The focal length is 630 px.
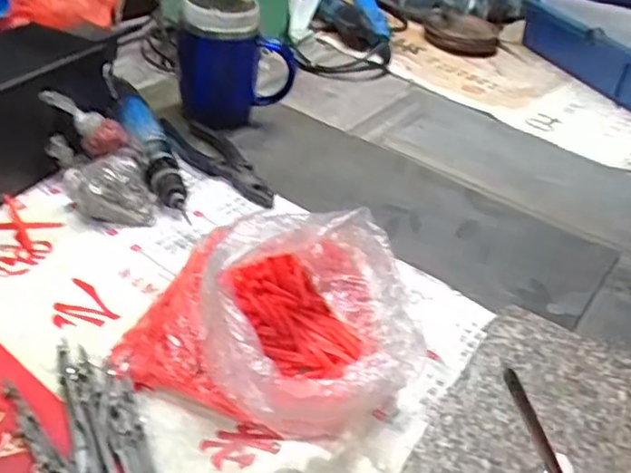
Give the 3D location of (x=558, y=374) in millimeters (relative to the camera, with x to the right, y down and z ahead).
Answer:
(163, 93, 425)

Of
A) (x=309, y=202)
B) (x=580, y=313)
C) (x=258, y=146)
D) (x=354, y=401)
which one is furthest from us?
(x=258, y=146)

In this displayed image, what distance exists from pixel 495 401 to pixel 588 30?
0.676 meters

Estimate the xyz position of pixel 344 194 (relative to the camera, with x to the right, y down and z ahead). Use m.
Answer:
(0.028, -0.041, 0.610)

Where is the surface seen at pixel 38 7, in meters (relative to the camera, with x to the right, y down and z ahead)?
(-0.334, -0.276, 0.764)

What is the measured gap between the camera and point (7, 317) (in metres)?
0.445

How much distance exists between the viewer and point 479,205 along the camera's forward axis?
2.049 ft

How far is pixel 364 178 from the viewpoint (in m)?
0.633

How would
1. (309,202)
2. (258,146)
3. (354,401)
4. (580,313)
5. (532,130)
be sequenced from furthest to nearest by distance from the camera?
(532,130), (258,146), (309,202), (580,313), (354,401)

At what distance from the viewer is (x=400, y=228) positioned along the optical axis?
58.0 cm

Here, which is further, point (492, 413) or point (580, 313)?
point (580, 313)

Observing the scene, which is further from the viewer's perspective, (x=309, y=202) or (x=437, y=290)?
(x=309, y=202)

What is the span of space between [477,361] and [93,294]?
0.925 ft

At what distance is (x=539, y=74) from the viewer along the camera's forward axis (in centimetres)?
92.0

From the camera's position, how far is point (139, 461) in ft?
1.197

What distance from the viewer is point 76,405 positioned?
37.6cm

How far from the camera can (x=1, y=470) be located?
14.05 inches

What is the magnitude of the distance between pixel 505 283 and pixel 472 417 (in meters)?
0.170

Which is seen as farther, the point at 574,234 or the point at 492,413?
the point at 574,234

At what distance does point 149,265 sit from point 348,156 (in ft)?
0.847

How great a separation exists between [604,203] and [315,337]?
38.0cm

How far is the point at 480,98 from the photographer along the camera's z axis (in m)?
0.845

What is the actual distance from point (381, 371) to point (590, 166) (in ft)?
1.466
